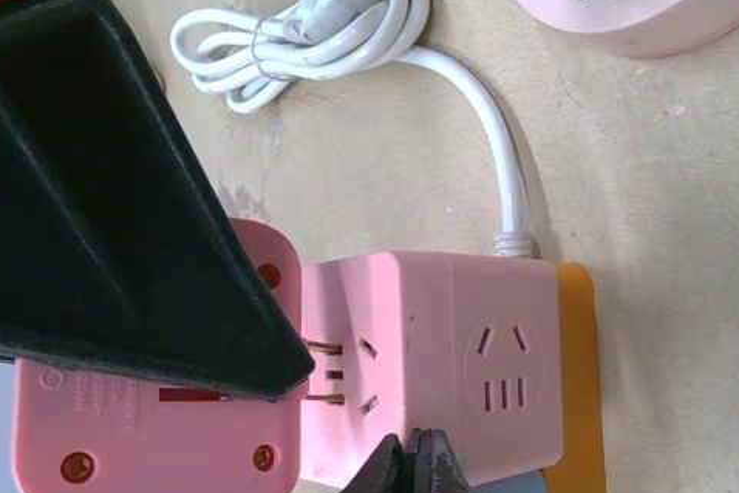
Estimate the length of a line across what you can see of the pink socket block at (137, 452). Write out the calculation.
Actual size ≈ 5.4 cm
Endpoints: (15, 441), (298, 468)
Apparent size = √((298 - 15)² + (468 - 441)²) = 284 px
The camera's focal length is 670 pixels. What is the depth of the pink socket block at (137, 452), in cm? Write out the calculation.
Depth = focal length × actual size / apparent size = 670 × 5.4 / 284 = 12.7 cm
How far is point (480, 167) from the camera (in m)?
0.25
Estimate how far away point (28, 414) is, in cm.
12.1
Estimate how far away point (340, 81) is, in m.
0.32
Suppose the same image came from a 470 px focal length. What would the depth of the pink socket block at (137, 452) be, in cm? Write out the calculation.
Depth = focal length × actual size / apparent size = 470 × 5.4 / 284 = 8.9 cm
